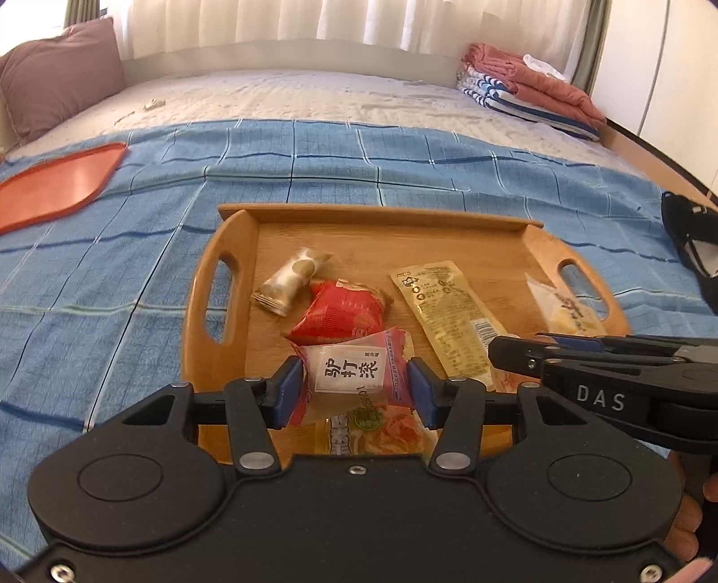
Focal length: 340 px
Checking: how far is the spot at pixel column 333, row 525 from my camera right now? It's about 4.4 cm away.
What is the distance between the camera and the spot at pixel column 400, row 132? It's 53.3 cm away.
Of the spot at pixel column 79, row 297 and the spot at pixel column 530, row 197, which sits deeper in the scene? The more distant is the spot at pixel column 530, row 197.
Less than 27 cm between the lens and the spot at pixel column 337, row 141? No
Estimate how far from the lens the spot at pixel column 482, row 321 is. The spot at pixel column 482, row 321 sits about 24.7 cm away.
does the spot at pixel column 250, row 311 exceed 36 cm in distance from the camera No
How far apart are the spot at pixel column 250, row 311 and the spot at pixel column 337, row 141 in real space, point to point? Estimated: 36.3 cm.
